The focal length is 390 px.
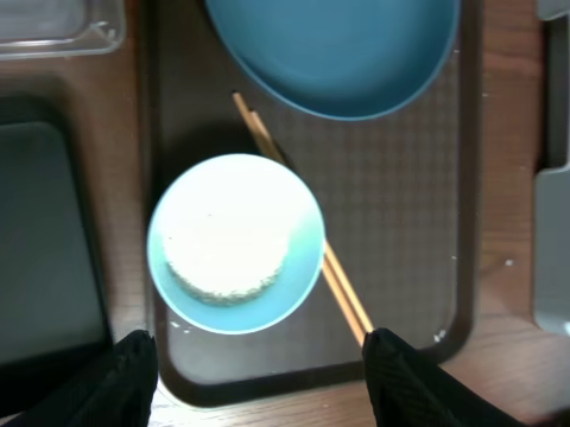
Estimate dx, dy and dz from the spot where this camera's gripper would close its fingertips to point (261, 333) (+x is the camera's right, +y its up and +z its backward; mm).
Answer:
(-11, -64, -218)

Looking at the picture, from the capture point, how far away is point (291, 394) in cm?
32.0

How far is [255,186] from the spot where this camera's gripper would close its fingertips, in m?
0.191

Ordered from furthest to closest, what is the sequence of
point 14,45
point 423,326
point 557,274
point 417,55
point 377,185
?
point 557,274 > point 423,326 > point 377,185 > point 417,55 > point 14,45

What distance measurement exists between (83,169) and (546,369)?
0.504 meters

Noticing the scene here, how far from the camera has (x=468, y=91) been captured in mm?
375

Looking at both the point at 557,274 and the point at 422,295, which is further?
the point at 557,274

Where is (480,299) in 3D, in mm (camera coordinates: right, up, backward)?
(195, -86, -399)

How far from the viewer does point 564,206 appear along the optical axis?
1.284ft

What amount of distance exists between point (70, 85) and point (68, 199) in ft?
0.255

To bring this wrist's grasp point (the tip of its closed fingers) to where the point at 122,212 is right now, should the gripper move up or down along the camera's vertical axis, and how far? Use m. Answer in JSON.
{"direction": "up", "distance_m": 0.034}

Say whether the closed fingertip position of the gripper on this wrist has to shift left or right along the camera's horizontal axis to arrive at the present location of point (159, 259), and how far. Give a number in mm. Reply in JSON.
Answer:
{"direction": "left", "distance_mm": 77}

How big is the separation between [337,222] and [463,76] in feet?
0.614

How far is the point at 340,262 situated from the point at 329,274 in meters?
0.014

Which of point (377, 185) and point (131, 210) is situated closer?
point (131, 210)

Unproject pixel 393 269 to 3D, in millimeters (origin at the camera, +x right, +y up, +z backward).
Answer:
(97, -51, -356)

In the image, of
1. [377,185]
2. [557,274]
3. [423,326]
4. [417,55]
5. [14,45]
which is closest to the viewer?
[14,45]

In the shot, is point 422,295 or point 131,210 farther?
point 422,295

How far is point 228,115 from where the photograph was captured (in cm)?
29.3

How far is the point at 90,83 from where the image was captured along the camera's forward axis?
0.256m

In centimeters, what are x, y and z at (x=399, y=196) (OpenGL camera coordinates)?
(10.2, 1.5, -35.4)

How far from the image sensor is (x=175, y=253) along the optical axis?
10.70 inches

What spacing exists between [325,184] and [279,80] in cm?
9.2

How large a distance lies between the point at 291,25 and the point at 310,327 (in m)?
0.247

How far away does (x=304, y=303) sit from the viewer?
1.067 ft

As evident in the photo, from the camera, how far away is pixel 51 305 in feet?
0.833

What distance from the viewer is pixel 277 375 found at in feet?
1.048
